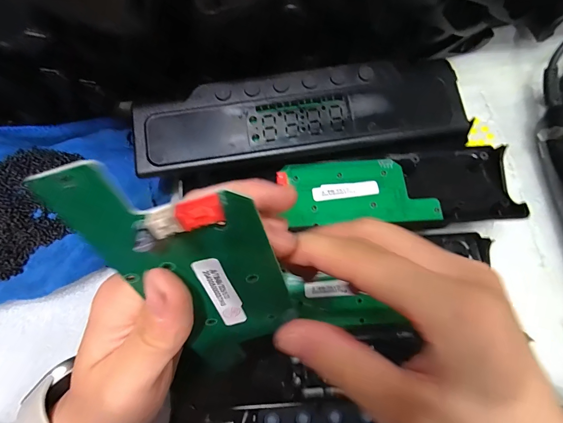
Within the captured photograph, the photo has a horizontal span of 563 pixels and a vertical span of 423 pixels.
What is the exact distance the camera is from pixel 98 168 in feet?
0.289

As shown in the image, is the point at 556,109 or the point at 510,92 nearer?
the point at 556,109

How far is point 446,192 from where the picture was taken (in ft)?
0.823

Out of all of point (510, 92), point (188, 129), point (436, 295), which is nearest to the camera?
point (436, 295)

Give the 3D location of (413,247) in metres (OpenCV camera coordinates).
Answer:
(0.054, 0.015, 0.132)

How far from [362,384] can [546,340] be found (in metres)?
0.215

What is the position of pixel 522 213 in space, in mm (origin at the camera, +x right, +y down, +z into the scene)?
(168, 1, 224)

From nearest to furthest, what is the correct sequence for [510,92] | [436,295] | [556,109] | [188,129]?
[436,295] → [188,129] → [556,109] → [510,92]

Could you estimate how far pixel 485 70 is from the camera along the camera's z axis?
12.35 inches

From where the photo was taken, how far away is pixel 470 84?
30.8 centimetres

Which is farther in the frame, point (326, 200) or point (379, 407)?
point (326, 200)

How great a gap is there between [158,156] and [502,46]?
0.347m

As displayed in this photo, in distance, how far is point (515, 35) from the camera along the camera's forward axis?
0.327 metres

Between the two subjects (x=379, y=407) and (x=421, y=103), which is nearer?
(x=379, y=407)

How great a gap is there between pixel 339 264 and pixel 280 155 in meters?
0.130

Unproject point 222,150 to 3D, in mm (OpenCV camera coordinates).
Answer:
(-43, -44, 232)

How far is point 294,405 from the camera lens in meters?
0.227

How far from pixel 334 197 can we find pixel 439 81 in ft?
0.386

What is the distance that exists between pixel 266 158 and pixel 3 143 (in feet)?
0.798

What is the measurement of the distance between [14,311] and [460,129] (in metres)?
0.376

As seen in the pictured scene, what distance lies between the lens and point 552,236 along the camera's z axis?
0.257 metres

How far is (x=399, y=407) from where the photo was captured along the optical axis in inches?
4.52

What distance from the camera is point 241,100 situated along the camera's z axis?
9.45 inches
